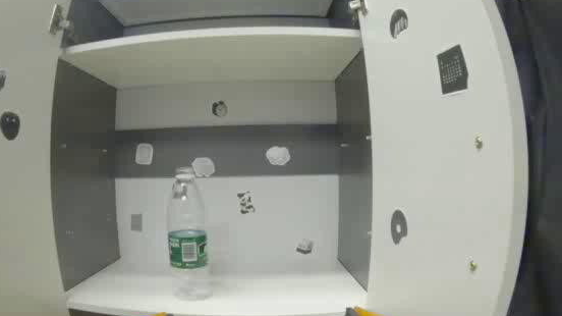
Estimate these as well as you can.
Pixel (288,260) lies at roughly 27.0 inches from the camera.
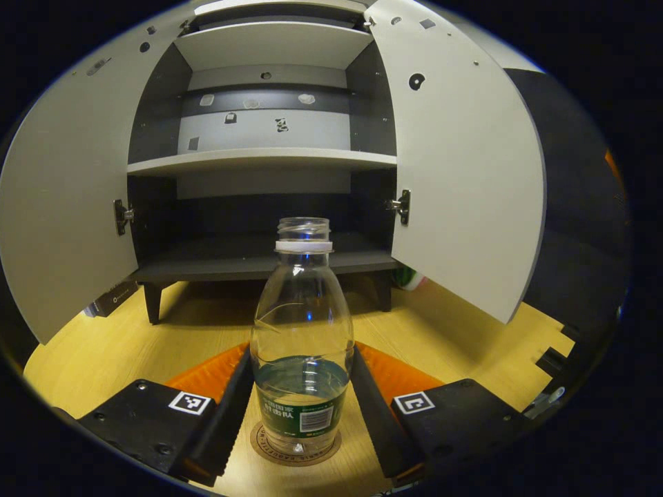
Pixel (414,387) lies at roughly 3.0 inches from the camera.
